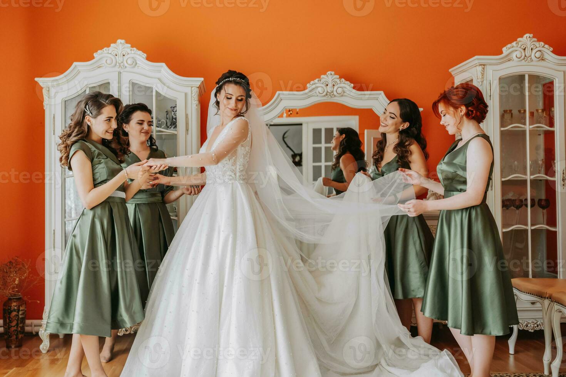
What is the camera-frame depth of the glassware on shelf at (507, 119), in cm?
344.3
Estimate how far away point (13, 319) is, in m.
3.227
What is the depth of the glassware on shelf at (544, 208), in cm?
347.1
